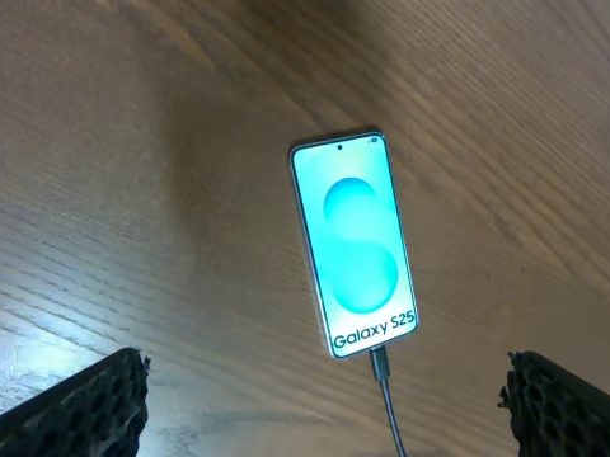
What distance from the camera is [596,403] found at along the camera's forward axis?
6.5 cm

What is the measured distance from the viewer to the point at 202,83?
24.8 centimetres

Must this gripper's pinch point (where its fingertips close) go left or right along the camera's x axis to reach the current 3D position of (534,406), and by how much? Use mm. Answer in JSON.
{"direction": "right", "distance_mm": 43}

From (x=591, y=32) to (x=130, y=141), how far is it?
0.394m

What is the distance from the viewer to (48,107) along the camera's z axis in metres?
0.223

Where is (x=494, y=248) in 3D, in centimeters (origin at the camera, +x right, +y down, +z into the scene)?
(15.5, 1.6, 32.9)

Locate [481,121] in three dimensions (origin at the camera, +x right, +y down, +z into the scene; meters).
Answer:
(0.139, -0.085, 0.317)

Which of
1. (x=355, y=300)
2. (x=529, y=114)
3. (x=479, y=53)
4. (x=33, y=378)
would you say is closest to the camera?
(x=33, y=378)

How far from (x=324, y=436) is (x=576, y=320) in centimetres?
25.7

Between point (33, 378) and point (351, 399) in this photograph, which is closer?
point (33, 378)

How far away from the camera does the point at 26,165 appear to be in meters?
0.222

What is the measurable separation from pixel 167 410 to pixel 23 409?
0.203 m

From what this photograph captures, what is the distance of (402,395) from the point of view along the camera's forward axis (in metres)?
0.307

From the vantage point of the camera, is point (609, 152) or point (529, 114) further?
point (609, 152)

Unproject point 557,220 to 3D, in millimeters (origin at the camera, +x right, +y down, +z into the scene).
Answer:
(222, -7, 351)

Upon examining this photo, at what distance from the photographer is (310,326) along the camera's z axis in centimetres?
27.9

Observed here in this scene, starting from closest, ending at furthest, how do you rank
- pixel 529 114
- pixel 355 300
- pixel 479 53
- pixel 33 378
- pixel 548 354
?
1. pixel 33 378
2. pixel 355 300
3. pixel 479 53
4. pixel 529 114
5. pixel 548 354

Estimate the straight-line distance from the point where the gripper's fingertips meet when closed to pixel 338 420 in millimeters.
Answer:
222

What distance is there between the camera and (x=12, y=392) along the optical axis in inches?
8.88

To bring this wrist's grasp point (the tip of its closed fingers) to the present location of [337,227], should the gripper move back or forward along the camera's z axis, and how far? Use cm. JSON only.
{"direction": "forward", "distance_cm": 17.7}

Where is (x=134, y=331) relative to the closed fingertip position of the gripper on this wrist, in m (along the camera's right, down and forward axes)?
(-0.103, 0.026, 0.148)

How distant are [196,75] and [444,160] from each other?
0.605 feet

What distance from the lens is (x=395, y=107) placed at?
0.292m

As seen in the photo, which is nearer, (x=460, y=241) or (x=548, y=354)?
(x=460, y=241)

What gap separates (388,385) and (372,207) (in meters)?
0.132

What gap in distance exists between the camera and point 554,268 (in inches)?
13.89

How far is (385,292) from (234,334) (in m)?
0.106
